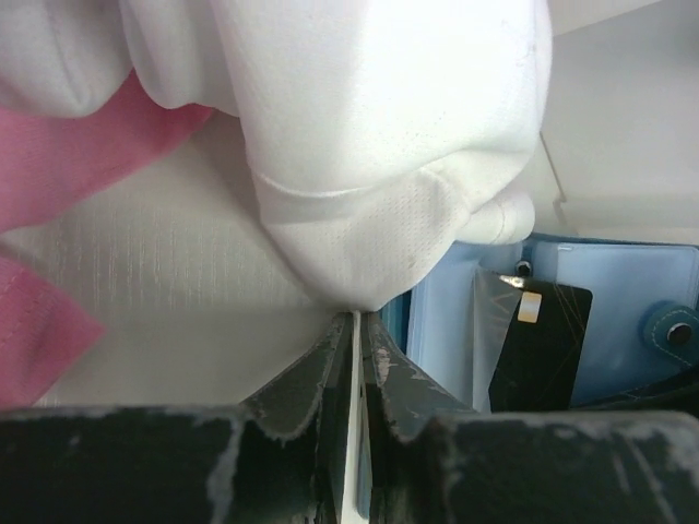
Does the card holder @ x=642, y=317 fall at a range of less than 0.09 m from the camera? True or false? False.
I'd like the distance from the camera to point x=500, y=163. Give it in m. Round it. About 0.12 m.
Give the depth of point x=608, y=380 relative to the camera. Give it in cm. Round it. About 18 cm.
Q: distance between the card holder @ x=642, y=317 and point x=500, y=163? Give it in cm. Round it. About 10 cm.
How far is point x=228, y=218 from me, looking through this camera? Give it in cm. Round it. About 13 cm.
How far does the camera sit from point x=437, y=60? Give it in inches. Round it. About 4 in.
